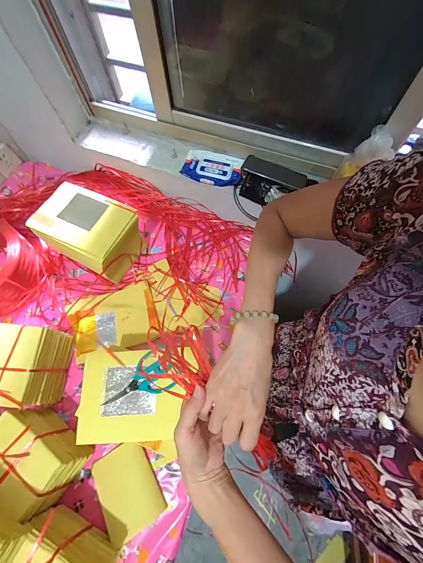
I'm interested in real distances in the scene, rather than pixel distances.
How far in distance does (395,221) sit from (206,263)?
21.75 inches

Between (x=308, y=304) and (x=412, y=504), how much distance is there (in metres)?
0.929

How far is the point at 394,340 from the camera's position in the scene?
202 millimetres

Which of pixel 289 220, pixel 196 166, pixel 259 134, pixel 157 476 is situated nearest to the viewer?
pixel 289 220

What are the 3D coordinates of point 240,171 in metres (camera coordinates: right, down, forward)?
(0.079, -0.296, 0.674)

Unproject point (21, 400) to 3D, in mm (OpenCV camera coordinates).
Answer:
(-383, 241, 506)

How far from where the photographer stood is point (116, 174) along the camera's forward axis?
80.3cm

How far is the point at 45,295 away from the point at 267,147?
2.429ft

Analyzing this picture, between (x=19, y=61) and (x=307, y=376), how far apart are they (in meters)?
0.924

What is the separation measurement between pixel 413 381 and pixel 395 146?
51.0 centimetres

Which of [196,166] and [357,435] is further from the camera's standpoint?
[196,166]

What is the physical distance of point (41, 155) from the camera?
93.4 cm

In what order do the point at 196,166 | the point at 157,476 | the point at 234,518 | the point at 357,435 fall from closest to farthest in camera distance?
the point at 357,435, the point at 234,518, the point at 157,476, the point at 196,166

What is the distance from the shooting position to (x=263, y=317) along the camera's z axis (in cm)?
31.9

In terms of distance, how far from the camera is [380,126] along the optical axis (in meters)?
0.476

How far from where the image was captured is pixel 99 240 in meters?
0.617

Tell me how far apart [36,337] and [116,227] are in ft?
1.024

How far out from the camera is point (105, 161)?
792 mm

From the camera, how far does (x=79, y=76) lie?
0.735 meters

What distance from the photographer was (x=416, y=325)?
19.1 centimetres

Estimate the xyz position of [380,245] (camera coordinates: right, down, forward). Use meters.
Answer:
(0.166, -0.035, 0.245)

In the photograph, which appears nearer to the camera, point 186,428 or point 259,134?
point 186,428
